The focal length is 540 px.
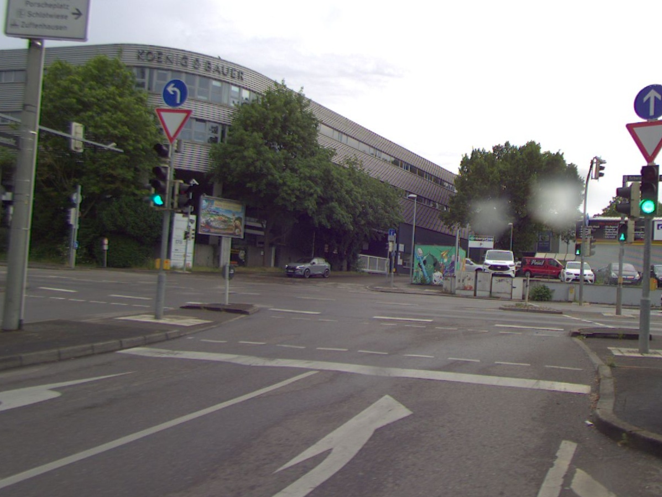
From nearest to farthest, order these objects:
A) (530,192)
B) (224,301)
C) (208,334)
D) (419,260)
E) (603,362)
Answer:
(603,362) → (208,334) → (224,301) → (419,260) → (530,192)

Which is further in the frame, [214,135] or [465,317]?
[214,135]

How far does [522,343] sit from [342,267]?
5179cm

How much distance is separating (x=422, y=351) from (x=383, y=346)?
70 cm

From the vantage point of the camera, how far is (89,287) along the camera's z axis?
18.8m

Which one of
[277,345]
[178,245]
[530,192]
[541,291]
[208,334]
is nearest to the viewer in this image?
[277,345]

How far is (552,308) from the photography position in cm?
1586

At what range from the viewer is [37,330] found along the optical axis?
29.4ft

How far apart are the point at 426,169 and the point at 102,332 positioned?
241ft

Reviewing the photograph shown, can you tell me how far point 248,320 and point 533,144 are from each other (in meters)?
67.2

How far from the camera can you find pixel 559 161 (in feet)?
222

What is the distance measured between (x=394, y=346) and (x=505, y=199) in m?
62.4

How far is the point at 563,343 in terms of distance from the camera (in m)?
9.08

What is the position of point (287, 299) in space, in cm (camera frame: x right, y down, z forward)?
(-133, 151, 1725)

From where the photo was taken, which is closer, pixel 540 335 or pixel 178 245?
pixel 540 335

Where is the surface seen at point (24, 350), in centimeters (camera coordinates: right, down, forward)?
(-387, 125, 739)

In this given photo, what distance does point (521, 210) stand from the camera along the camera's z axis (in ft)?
219

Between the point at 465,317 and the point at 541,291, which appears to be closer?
the point at 465,317

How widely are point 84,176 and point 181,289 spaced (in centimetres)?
2477

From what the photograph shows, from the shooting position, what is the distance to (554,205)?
6701 centimetres

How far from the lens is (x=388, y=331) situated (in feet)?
33.6

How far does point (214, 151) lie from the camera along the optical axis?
44.3 meters

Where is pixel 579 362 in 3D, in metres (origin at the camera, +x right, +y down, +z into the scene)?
(3.54, 1.57, 7.42)
